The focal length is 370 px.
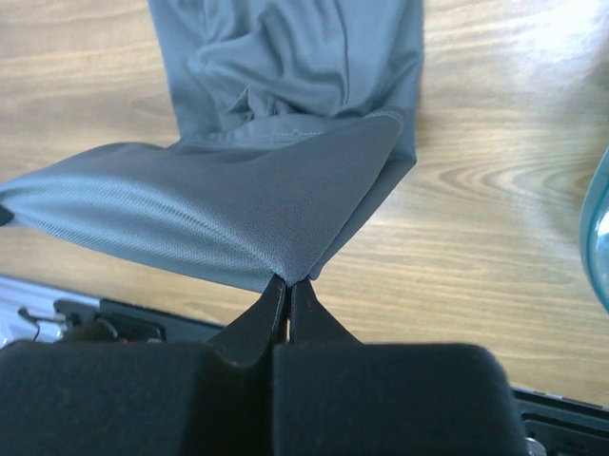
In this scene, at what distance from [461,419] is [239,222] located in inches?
4.94

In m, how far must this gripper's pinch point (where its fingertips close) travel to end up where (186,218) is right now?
0.06

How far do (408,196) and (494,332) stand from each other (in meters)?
0.14

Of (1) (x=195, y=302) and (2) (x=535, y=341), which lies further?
(1) (x=195, y=302)

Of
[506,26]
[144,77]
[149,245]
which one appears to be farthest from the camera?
[144,77]

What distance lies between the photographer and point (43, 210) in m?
0.22

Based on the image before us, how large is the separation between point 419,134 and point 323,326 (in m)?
0.23

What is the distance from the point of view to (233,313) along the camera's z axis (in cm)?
42.5

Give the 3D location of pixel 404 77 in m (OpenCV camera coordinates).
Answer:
(0.071, -0.110, 0.269)

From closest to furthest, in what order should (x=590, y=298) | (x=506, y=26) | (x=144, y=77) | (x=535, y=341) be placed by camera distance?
(x=506, y=26) < (x=590, y=298) < (x=535, y=341) < (x=144, y=77)

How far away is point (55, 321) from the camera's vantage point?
55.7 cm

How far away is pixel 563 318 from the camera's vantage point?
0.963 ft

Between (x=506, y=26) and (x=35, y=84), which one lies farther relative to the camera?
(x=35, y=84)

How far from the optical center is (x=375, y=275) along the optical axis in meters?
0.34

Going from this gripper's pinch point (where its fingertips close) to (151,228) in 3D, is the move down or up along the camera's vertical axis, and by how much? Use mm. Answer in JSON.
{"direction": "up", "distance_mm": 20}

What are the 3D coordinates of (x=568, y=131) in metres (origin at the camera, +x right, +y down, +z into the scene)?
(0.176, -0.066, 0.248)

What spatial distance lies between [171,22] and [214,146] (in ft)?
0.37

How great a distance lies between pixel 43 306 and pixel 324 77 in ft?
1.83

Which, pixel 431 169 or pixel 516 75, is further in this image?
pixel 431 169

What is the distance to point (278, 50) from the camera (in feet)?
0.94

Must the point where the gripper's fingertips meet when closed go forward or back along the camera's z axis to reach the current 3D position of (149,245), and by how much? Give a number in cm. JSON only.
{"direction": "forward", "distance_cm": 3.2}

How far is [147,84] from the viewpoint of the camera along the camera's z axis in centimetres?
35.5

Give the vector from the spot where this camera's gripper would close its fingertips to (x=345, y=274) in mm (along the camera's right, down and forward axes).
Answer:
(42, 22, 203)

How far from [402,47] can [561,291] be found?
22.1cm

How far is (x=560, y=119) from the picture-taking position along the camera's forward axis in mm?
247

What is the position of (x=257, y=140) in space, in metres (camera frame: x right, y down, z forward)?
(-0.040, -0.073, 0.303)

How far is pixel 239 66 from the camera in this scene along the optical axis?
0.970 feet
